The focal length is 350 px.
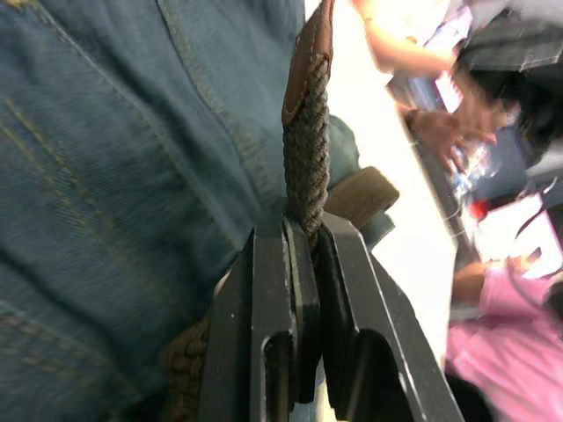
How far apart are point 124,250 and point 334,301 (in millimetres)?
88

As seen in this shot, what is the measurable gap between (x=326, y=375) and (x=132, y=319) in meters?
0.08

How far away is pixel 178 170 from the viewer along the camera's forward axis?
5.87 inches

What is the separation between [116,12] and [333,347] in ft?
0.53

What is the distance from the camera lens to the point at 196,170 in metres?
0.16

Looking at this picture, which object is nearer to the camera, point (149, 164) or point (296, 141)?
point (296, 141)

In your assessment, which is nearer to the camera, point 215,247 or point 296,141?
point 296,141

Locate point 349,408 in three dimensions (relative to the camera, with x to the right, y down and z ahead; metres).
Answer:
(0.012, 0.035, 0.061)

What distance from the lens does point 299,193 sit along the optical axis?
0.08 metres

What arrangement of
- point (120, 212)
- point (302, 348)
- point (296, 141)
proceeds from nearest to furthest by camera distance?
point (302, 348)
point (296, 141)
point (120, 212)

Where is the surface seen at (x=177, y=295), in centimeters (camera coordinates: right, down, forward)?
(-4.0, 3.3, 13.4)

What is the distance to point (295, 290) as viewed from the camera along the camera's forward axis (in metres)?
0.06

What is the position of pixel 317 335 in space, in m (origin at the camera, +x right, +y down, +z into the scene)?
(0.007, 0.023, 0.065)

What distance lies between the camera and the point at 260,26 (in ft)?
0.85

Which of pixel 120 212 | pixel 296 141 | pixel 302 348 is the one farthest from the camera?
pixel 120 212

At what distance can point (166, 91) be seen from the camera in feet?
0.52

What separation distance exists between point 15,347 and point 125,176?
6.3 cm

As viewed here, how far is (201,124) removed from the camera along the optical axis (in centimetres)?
17.2

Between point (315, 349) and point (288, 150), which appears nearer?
point (315, 349)

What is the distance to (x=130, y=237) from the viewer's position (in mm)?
126

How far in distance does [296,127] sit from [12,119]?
0.09m

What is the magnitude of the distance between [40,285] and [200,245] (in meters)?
0.06

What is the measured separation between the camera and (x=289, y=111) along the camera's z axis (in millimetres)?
91
